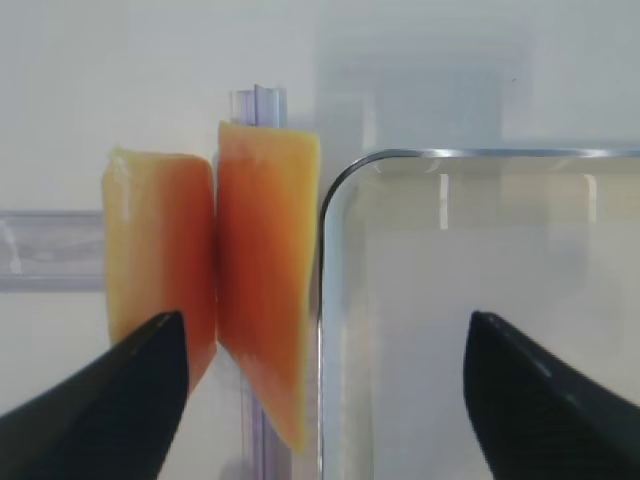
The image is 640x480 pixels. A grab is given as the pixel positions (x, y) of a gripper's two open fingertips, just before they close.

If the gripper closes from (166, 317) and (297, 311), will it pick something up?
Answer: No

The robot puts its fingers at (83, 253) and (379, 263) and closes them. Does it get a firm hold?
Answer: Yes

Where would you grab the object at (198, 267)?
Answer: [[98, 231], [354, 323]]

